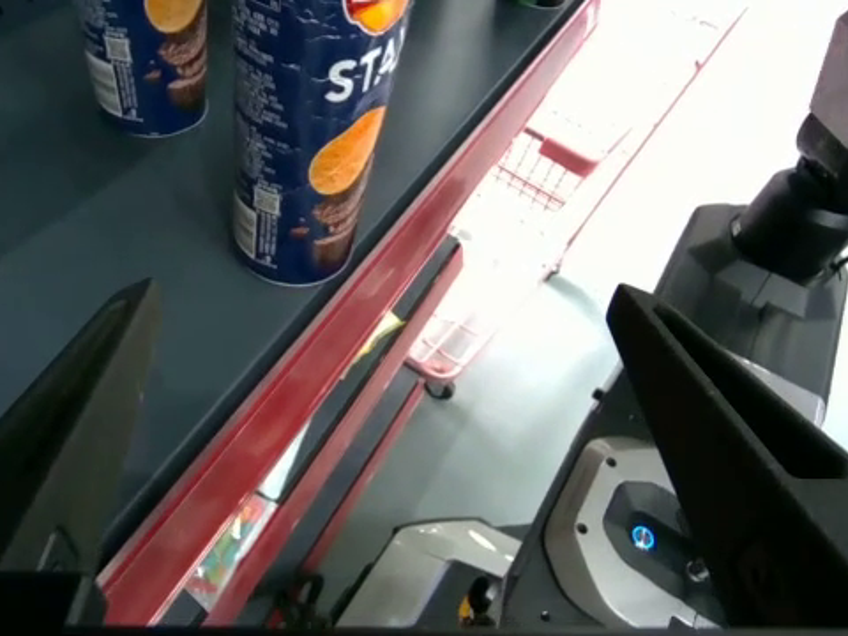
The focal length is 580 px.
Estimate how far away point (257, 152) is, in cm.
24.7
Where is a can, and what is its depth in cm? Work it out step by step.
Location: (147, 52)
Edge pixels: (89, 68), (205, 68)
Apparent size = 205 − 89 = 116 px
Physical size ≈ 6.7 cm
Depth = focal length × physical size / apparent size = 580 × 6.7 / 116 = 33.5 cm
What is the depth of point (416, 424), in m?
1.377
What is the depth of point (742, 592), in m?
0.084
